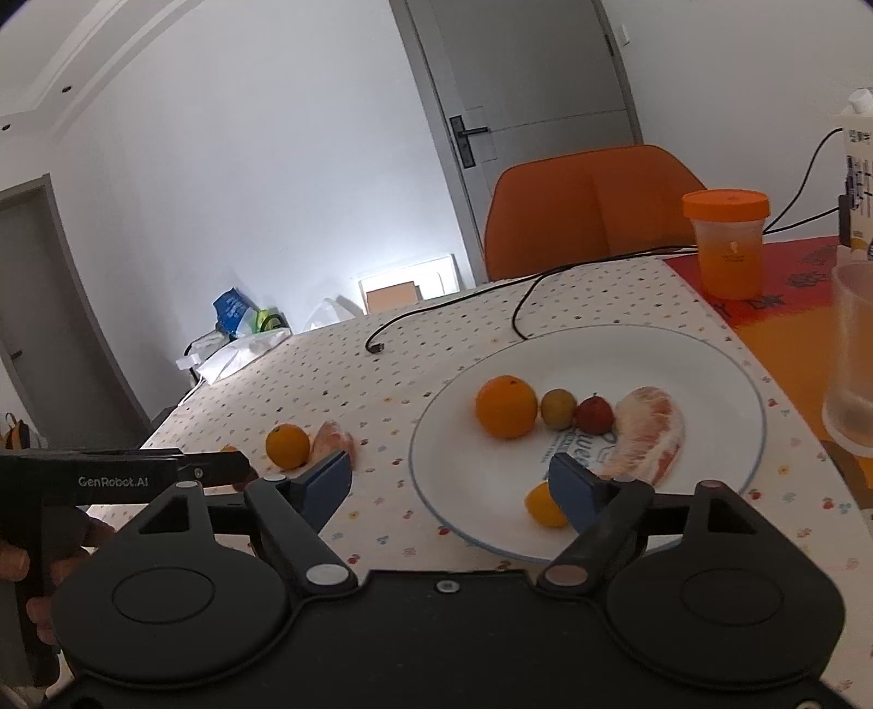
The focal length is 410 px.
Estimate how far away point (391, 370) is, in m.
0.426
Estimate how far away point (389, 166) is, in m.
1.610
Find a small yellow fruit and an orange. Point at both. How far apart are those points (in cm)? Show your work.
Small yellow fruit: pixel (540, 505), depth ≈ 18.6 cm
Orange: pixel (507, 404), depth ≈ 25.3 cm
Gap across the image ≈ 4.4 cm
Depth gap = 25.3 - 18.6 = 6.7 cm
Distance = sqrt(gap across the image^2 + depth gap^2) = sqrt(4.4^2 + 6.7^2) = 8.0 cm
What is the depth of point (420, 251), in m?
1.780
